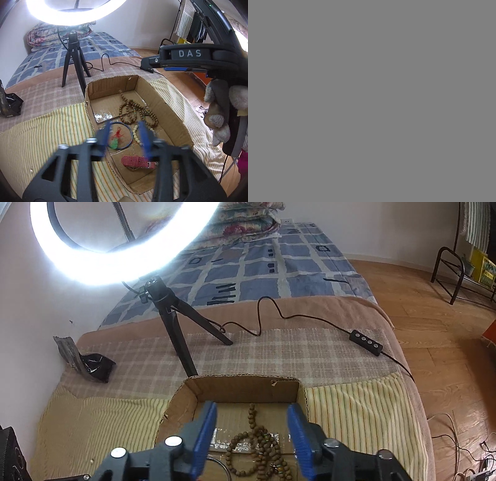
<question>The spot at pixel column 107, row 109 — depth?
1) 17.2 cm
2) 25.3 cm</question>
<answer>2</answer>
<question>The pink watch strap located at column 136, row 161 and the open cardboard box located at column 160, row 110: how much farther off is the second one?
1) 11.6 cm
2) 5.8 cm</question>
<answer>1</answer>
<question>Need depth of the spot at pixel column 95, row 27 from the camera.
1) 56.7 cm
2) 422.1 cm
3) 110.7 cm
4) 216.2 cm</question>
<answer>3</answer>
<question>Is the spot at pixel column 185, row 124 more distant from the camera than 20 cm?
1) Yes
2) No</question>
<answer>1</answer>
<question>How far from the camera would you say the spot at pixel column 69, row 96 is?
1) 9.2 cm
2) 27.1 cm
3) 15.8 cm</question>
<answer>2</answer>
